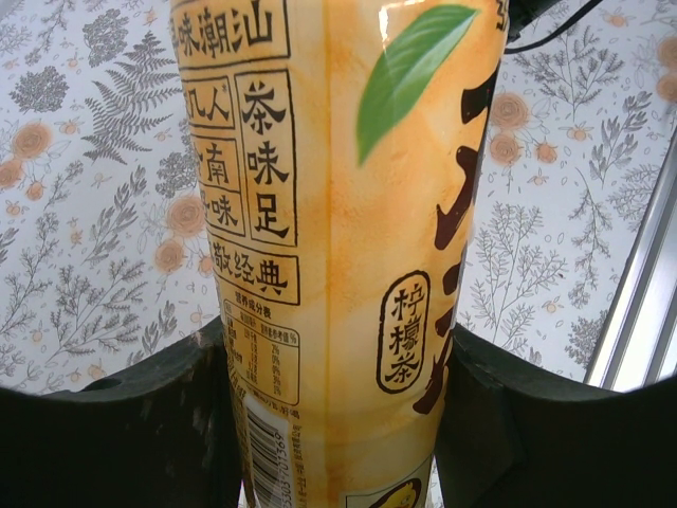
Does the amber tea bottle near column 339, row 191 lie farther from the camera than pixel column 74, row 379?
no
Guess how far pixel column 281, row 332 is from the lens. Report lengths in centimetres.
Depth: 7 cm.
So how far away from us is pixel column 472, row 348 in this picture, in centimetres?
Maybe 10 cm.
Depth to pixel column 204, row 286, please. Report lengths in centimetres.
38 cm or so.
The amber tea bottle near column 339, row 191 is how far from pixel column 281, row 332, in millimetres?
About 28 mm apart.
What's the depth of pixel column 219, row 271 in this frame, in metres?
0.08 m from the camera.
